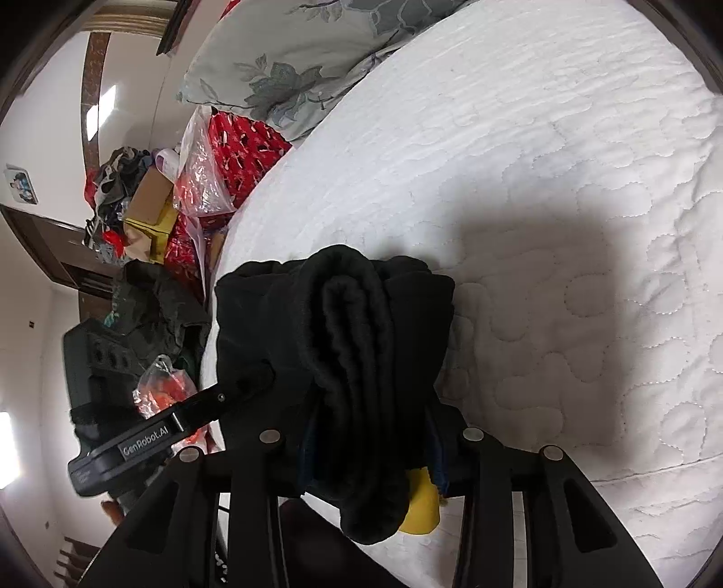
**Question:** If you stretched a string from the yellow tag at [420, 507] straight to the pants at [353, 362], how long would it be in meters? Format: JSON
**Answer:** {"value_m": 0.070}

**Question:** the depth at the pants at [353, 362] in meters? Format: JSON
**Answer:** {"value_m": 0.101}

**Question:** Could you estimate how far point [352, 395] is from the camera in meters? Format: JSON
**Answer:** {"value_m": 0.099}

**Question:** At what distance from the camera does the yellow tag at [420, 507] appear in meters? Format: JSON
**Answer:** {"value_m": 0.096}

**Question:** which one closer to camera, the quilt at [542, 181] or point [273, 223]? Format: JSON
**Answer:** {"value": "quilt at [542, 181]"}

